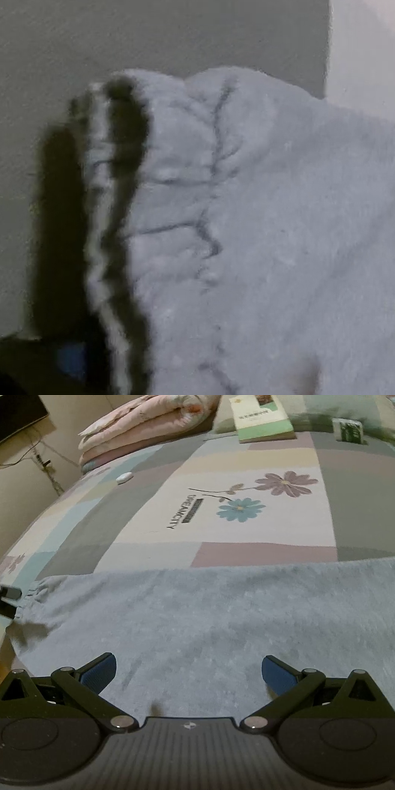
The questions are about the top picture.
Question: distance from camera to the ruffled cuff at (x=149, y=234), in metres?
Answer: 0.114 metres

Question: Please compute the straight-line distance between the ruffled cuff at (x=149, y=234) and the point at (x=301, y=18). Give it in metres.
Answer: 0.142 metres

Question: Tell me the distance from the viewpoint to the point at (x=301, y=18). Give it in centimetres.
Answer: 21.9 centimetres

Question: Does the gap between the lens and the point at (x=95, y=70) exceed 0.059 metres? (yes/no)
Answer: yes

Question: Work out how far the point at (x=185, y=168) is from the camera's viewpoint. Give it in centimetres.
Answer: 12.2 centimetres

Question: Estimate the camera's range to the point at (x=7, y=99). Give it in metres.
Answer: 0.128 metres

